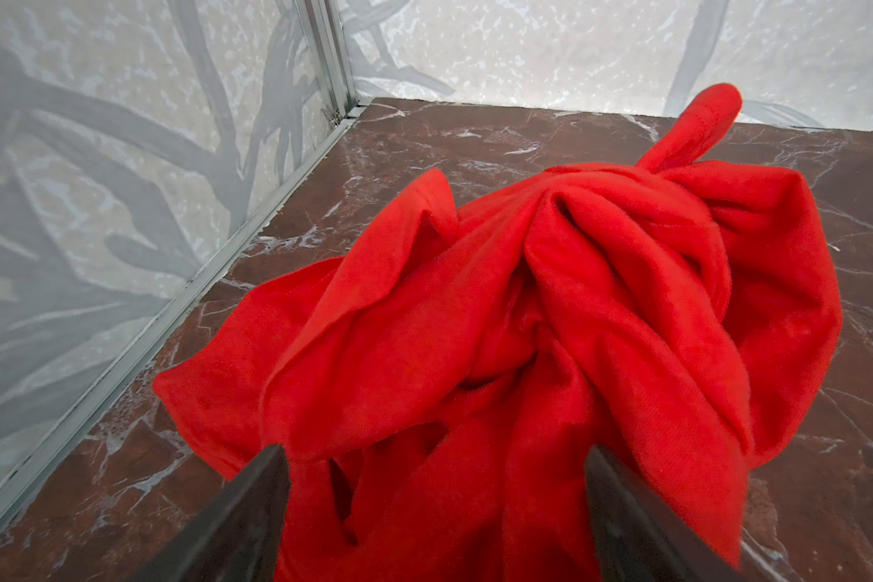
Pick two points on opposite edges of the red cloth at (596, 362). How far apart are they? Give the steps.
True size ≈ 26.9 cm
Opposite edges: (221, 473), (837, 291)
Apparent size = √((837 − 221)² + (473 − 291)²) = 642 px
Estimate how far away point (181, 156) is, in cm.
29.6
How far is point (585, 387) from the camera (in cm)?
10.2
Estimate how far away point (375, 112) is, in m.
0.400
